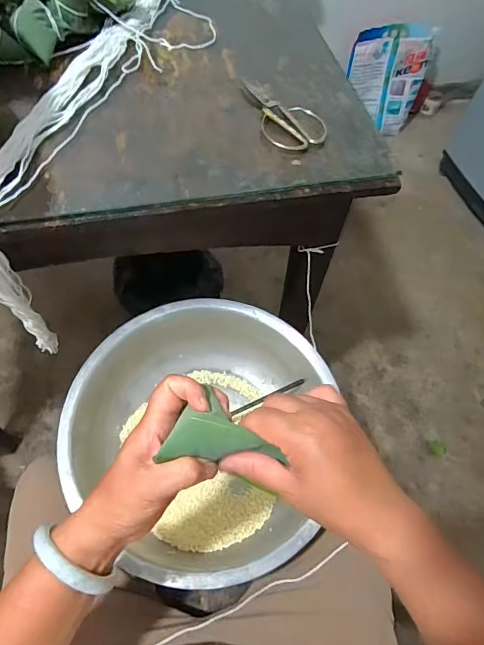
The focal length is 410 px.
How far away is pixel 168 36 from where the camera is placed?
22.75 inches

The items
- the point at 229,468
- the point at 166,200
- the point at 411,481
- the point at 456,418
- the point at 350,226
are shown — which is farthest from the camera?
the point at 350,226

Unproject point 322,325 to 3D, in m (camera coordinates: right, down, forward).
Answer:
(0.257, 0.009, 1.331)

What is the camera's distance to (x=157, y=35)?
574mm

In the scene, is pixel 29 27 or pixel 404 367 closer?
pixel 29 27

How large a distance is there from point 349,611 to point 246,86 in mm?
652

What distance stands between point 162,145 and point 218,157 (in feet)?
0.218

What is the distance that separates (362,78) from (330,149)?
129.5 cm

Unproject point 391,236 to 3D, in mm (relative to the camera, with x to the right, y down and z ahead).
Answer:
(613, -352, 1701)

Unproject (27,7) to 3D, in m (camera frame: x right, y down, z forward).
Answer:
(-0.256, -0.376, 0.495)

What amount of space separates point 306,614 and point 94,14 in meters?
0.821

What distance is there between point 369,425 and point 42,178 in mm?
1024

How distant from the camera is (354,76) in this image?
1.536 m

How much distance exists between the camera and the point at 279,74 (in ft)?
1.870

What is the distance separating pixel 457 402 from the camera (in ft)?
4.024

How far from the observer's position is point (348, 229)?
1.392 metres

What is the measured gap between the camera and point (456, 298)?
1.440 metres

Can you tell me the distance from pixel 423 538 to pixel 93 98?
56.8cm

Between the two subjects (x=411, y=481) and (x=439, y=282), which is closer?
(x=411, y=481)

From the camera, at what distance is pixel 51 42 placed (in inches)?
20.33

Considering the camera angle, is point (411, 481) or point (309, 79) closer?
point (309, 79)

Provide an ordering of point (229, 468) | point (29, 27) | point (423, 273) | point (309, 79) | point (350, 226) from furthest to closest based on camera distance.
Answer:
point (423, 273) → point (350, 226) → point (309, 79) → point (29, 27) → point (229, 468)

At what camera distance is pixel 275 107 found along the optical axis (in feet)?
1.689
